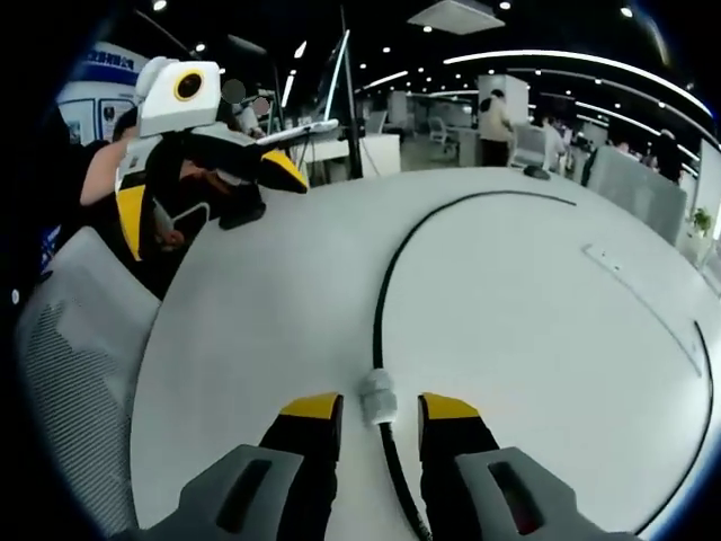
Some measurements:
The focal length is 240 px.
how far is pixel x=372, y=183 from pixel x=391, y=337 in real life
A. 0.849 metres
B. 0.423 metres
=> B.
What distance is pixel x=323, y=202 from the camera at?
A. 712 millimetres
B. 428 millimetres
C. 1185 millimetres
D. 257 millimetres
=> B.
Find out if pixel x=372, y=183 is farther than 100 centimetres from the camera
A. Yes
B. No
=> B.
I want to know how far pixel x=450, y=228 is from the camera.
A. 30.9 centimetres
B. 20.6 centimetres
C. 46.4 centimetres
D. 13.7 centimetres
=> A.
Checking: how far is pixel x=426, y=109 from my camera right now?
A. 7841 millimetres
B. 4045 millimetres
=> B.
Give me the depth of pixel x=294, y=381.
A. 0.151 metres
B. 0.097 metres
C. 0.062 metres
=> A.
